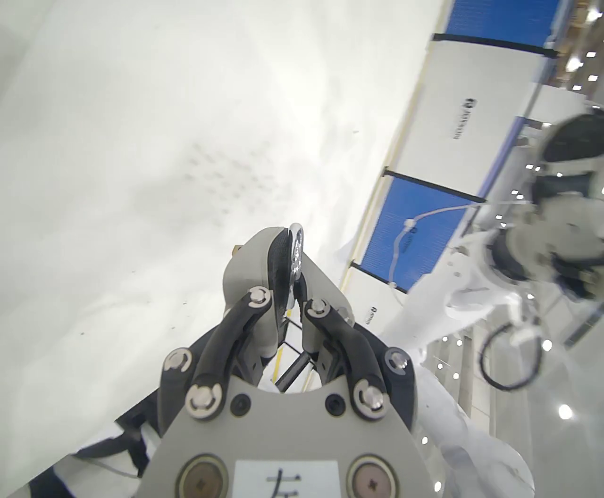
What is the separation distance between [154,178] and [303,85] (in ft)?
0.536

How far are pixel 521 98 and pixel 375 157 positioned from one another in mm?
2700

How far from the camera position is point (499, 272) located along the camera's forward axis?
0.251 metres

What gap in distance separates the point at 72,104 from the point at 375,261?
3744mm

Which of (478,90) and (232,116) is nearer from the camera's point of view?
(232,116)

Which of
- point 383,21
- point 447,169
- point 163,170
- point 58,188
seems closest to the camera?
point 58,188

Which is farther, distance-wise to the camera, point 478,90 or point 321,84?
point 478,90

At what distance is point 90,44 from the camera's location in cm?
9.1

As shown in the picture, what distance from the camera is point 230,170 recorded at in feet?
0.619

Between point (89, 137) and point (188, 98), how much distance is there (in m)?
0.061

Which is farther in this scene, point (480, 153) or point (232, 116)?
point (480, 153)

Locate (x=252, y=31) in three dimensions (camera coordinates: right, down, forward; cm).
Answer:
(-2.9, -15.1, 14.8)

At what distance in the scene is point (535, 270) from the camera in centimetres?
19.5

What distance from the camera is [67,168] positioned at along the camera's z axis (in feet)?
0.352

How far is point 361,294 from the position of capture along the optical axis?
405.6 centimetres

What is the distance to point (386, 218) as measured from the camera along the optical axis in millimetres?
3203

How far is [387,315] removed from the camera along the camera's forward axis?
3.838 metres

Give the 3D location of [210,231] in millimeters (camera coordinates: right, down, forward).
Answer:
(-75, -16, 204)

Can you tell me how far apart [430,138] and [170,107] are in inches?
122.89

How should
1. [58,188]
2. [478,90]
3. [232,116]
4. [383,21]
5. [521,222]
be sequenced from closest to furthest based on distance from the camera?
[58,188] < [232,116] < [521,222] < [383,21] < [478,90]

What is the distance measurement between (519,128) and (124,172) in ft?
10.419

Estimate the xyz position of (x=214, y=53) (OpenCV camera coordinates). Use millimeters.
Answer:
(-50, -124, 136)

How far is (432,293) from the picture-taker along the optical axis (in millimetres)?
360
